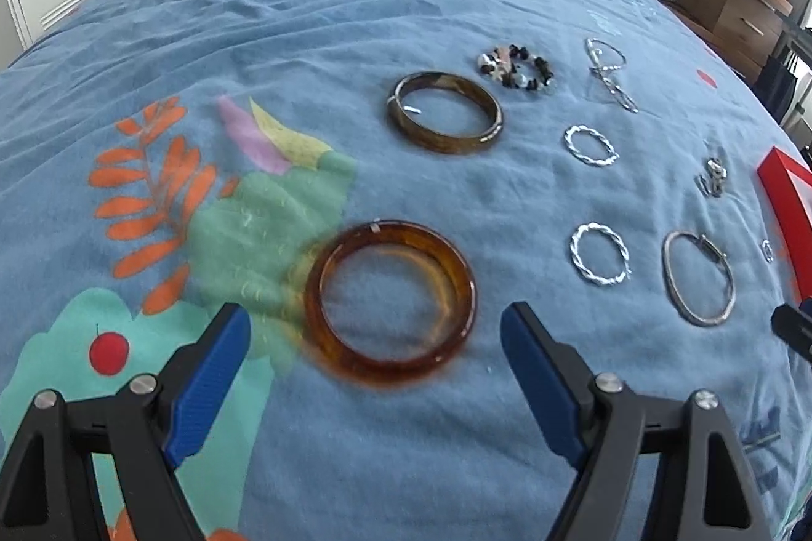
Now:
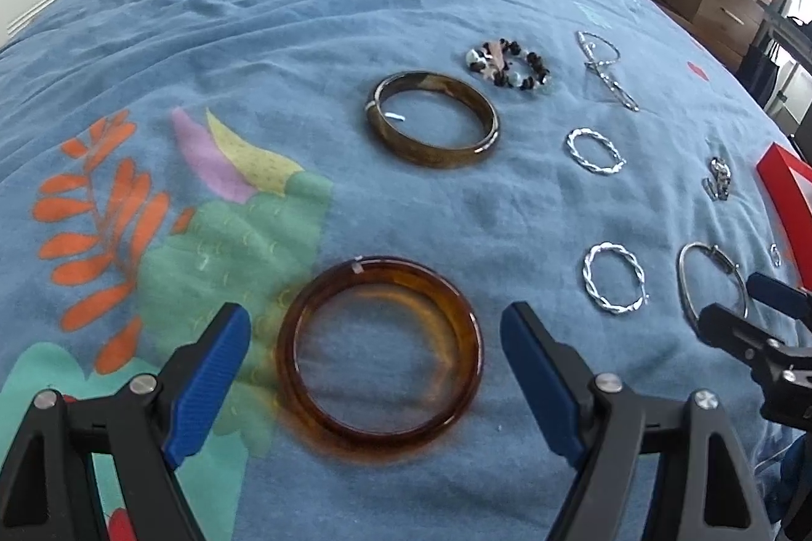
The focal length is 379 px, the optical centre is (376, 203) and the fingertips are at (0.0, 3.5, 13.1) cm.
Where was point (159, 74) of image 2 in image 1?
[204, 66]
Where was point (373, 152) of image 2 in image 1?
[392, 137]
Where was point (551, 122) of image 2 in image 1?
[551, 118]
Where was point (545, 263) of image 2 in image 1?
[535, 235]
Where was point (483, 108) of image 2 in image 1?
[489, 105]
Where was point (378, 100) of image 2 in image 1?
[398, 95]
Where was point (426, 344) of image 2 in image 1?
[429, 293]
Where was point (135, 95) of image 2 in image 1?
[183, 84]
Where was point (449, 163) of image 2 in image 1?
[456, 149]
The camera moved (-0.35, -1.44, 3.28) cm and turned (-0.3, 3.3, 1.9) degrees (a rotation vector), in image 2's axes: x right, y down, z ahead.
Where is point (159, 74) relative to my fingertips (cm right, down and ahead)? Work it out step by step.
In image 1: (204, 66)
Lens distortion: too large to triangulate
Depth by eye ~ 21.4 cm
Right of the camera ~ -14.6 cm
Down from the camera ~ -8.8 cm
From the fingertips = (right, down, depth) - fingertips = (-14.6, -8.8, 21.4) - (0.0, 3.5, 13.1) = (-14.6, -12.3, 8.3) cm
Between the fingers? no
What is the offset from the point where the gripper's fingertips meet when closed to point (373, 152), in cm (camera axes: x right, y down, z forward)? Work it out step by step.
In image 1: (392, 137)
Lens distortion: too large to triangulate
Depth by eye ~ 18.7 cm
Right of the camera = (x - centre x) * depth / focal length = (373 - 376) * 18.7 / 379 = -0.1 cm
Down from the camera = (y - centre y) * depth / focal length = (152 - 203) * 18.7 / 379 = -2.5 cm
From the fingertips = (right, down, depth) - fingertips = (-0.1, -2.5, 18.7) - (0.0, 3.5, 13.1) = (-0.1, -6.0, 5.6) cm
Between the fingers? no
